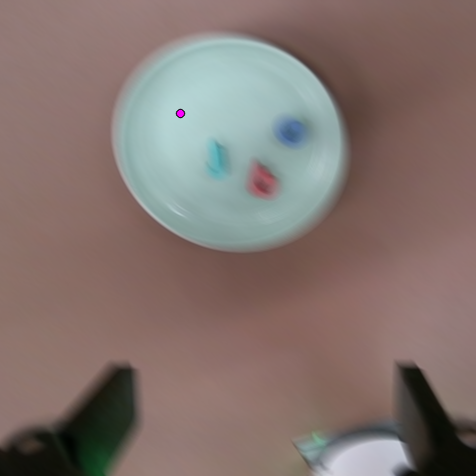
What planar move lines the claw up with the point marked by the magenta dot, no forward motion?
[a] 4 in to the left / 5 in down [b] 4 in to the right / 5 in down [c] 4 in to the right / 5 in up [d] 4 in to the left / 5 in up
[d] 4 in to the left / 5 in up
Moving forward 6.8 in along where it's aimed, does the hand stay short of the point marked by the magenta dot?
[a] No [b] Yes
[b] Yes
